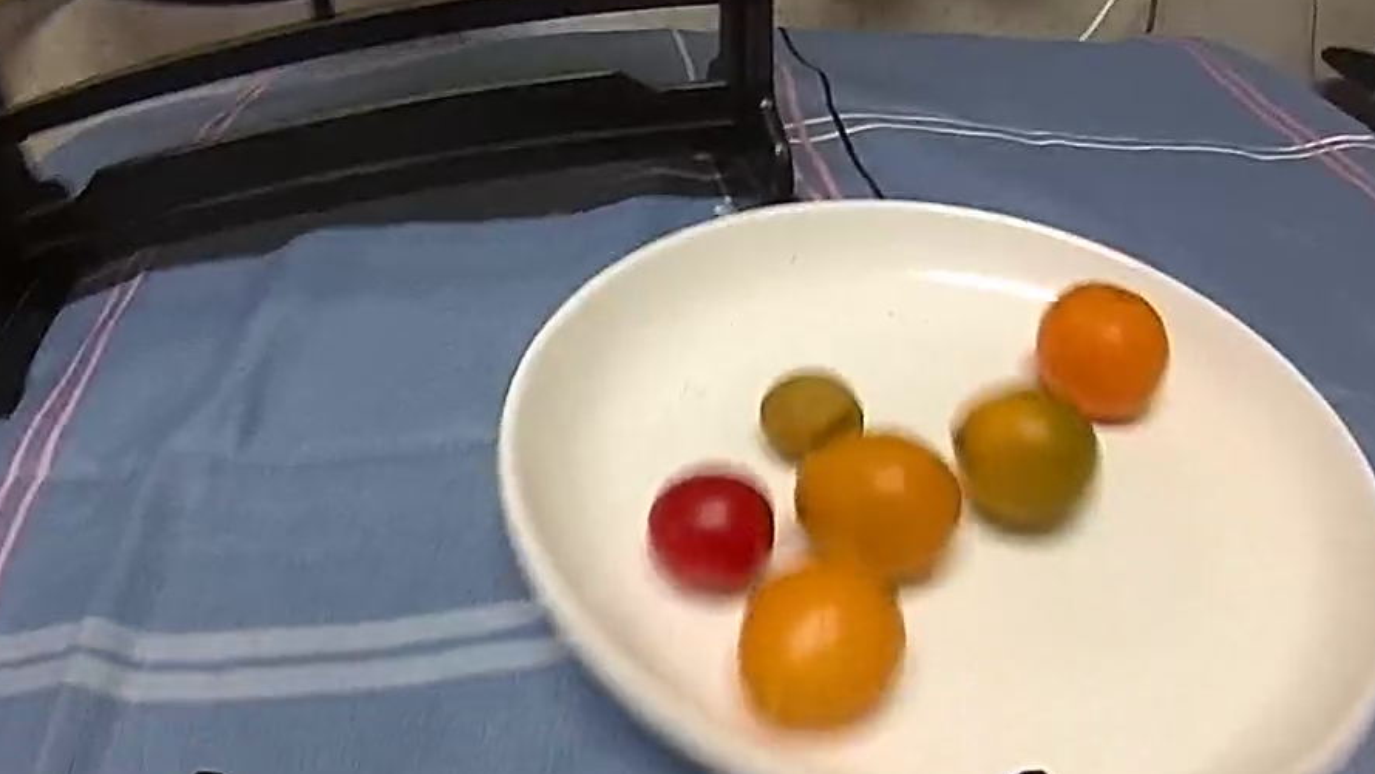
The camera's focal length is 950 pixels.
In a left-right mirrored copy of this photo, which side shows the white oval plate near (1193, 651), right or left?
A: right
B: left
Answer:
B
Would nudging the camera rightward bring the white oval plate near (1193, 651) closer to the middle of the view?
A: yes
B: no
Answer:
A
